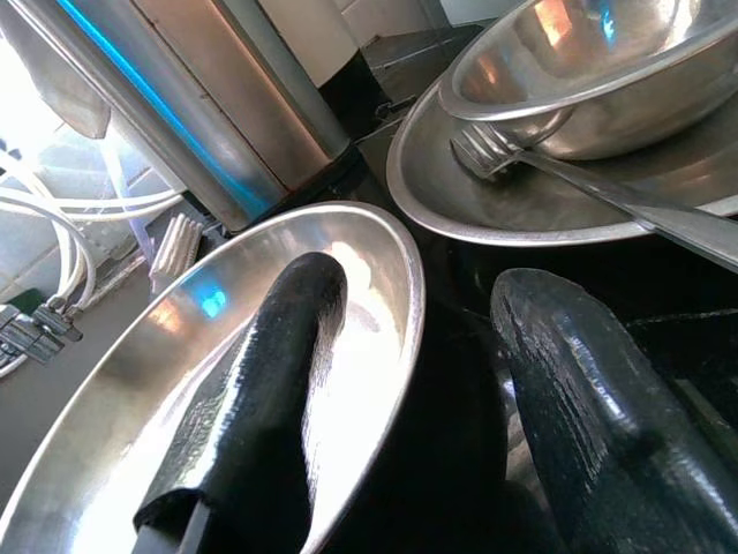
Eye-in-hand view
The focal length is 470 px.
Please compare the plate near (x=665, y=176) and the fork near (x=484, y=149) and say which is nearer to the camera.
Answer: the plate
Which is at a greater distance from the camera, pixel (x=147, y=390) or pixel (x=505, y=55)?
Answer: pixel (x=147, y=390)
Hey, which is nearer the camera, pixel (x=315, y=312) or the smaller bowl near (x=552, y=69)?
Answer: pixel (x=315, y=312)
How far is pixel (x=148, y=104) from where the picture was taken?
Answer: 262 mm
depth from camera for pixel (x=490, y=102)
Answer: 186 mm
